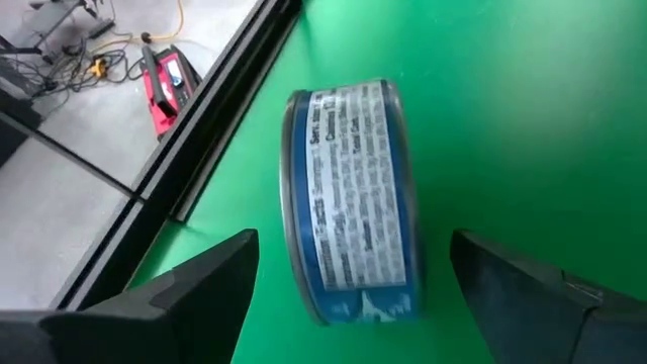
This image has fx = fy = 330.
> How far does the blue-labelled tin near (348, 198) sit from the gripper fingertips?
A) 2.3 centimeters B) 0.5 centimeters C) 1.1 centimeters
A) 2.3 centimeters
